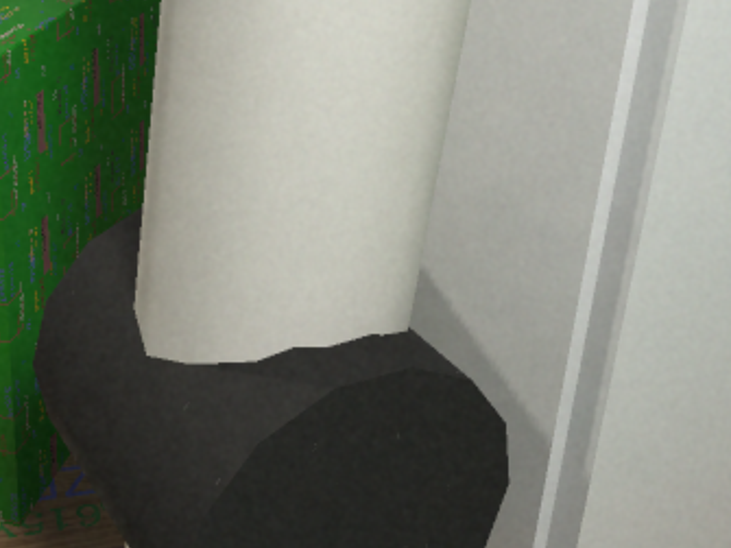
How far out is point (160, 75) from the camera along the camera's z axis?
11.91 inches

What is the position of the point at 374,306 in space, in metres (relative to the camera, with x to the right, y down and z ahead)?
(0.002, 0.008, 0.314)

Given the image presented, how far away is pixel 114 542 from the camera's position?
0.519 metres

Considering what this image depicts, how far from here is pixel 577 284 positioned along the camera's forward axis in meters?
0.407

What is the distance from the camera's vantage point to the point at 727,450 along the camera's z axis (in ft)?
1.566

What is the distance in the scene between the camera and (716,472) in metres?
0.480

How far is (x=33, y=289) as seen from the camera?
1.597 ft

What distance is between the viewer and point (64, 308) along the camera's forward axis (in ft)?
1.183

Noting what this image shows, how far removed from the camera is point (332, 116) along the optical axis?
11.06 inches

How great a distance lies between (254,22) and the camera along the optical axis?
272 mm
